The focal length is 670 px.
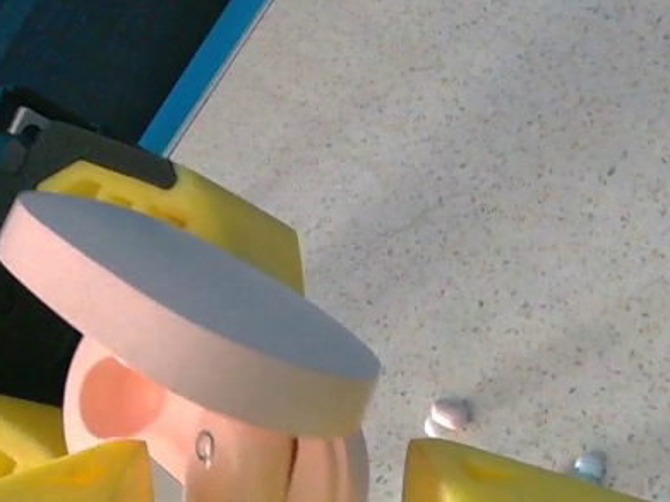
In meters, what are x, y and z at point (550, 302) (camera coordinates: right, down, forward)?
(0.121, 0.029, 0.393)

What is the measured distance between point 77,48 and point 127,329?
2.202ft

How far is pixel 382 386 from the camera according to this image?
1.452 feet

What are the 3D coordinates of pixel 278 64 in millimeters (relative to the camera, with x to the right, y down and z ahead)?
(-53, -174, 617)

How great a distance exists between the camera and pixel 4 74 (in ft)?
2.08

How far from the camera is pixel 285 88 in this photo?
601 mm

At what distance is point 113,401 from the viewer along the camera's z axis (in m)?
0.12

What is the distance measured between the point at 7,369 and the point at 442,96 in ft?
1.28

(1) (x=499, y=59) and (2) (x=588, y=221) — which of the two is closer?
(2) (x=588, y=221)

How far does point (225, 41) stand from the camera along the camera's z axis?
2.312ft

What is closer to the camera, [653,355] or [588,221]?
[653,355]

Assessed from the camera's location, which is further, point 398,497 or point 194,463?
point 398,497

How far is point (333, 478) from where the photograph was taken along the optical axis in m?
0.10

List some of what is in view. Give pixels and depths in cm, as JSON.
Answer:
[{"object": "speckled table", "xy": [573, 64], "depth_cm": 43.1}]

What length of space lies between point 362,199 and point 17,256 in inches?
16.75

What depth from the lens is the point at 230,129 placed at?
2.078 ft

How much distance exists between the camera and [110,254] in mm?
80

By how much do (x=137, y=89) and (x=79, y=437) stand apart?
0.67 metres
